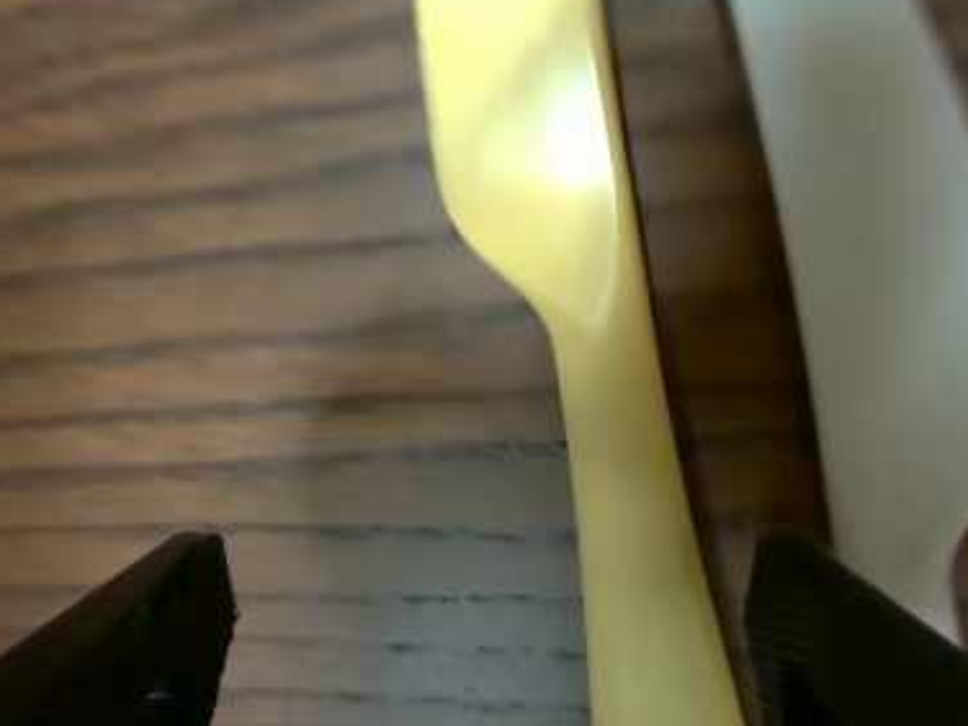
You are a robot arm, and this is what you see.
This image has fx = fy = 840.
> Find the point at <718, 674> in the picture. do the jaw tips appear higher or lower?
Higher
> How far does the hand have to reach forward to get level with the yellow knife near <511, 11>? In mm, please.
27 millimetres
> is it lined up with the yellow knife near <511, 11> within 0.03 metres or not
No
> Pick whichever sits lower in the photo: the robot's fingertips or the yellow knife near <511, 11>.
The robot's fingertips
